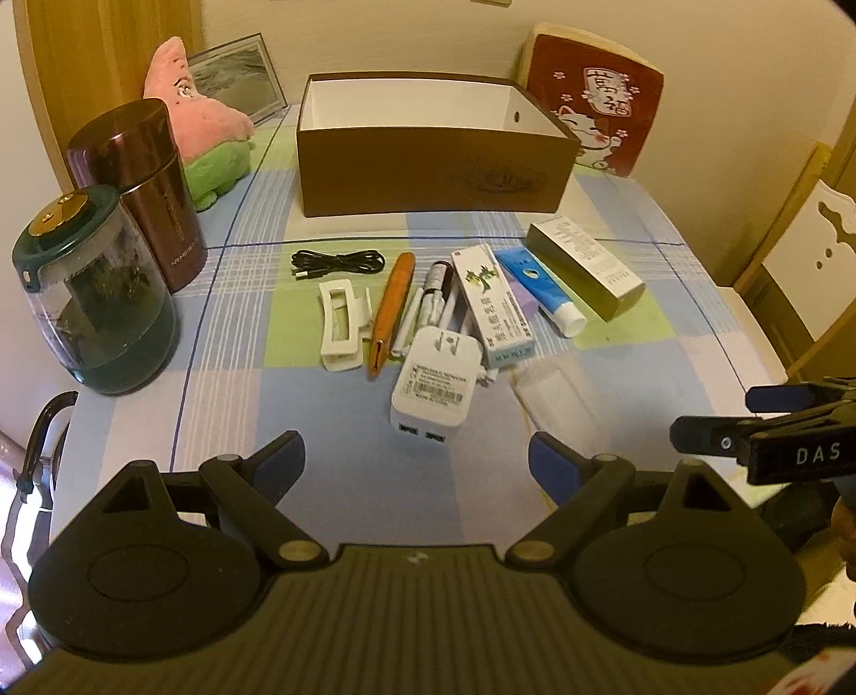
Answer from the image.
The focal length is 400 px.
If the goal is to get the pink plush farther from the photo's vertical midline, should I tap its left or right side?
right

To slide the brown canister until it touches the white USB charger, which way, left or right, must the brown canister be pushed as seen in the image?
right

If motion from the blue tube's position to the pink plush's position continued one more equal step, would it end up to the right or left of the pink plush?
left

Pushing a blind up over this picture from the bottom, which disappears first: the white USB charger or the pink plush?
the white USB charger

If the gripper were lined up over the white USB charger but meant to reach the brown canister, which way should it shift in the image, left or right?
left

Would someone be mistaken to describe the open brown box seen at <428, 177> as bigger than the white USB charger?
no

